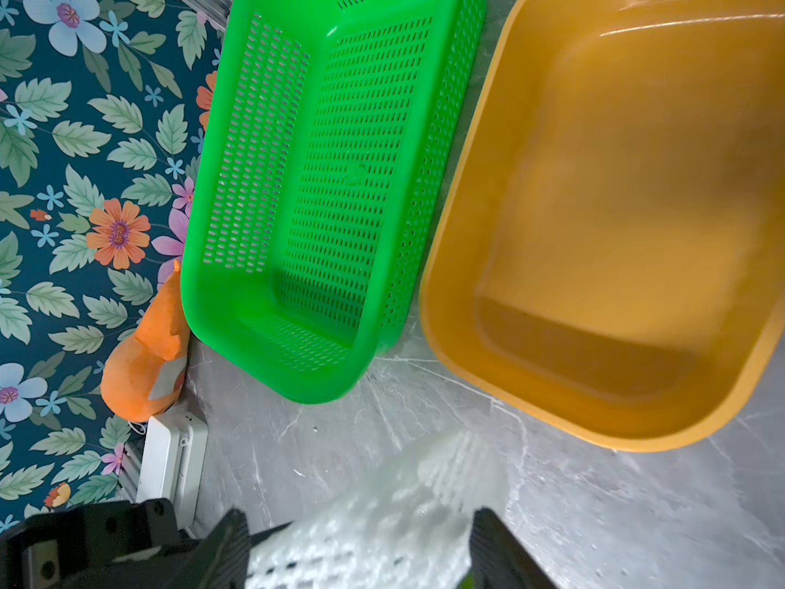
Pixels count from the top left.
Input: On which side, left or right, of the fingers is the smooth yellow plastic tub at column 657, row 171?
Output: Right.
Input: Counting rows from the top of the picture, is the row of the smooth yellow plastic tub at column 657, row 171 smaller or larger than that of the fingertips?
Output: Smaller.
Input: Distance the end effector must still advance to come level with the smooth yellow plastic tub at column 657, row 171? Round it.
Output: Approximately 18 centimeters.
